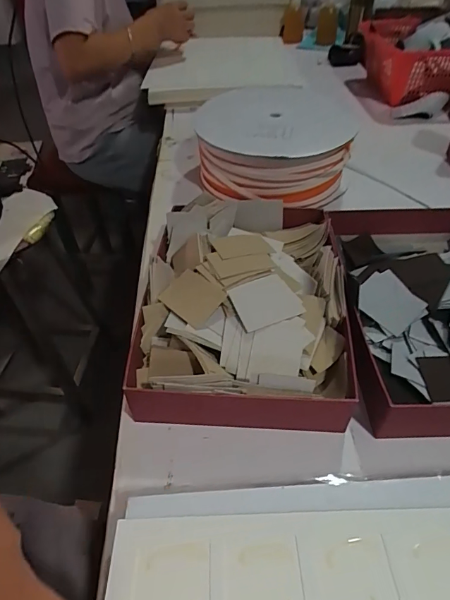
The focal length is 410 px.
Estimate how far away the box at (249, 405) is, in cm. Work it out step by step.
Endpoints: (126, 363), (355, 363)
Real size ≈ 26.2 cm
Size in the image = 355 − 126 = 229 px
Distance = focal length × real size ÷ size in the image = 410 × 26.2 ÷ 229 = 46.9 cm
